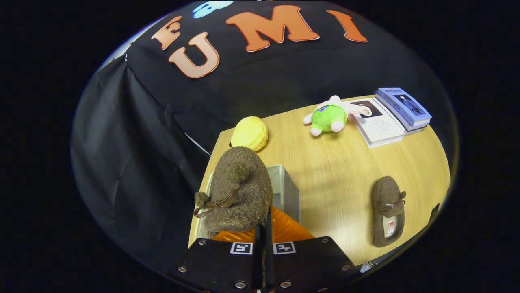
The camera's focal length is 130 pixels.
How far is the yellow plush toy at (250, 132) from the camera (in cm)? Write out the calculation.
True size ≈ 13.7 cm
Edge pixels: (234, 129), (267, 136)
Size in pixels = √((267 - 234)² + (136 - 129)²) = 34 px
Depth = focal length · true size / size in pixels = 130 · 13.7 / 34 = 52.4 cm
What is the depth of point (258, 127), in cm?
50.1
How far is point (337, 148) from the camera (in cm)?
40.4
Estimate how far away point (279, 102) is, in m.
0.689
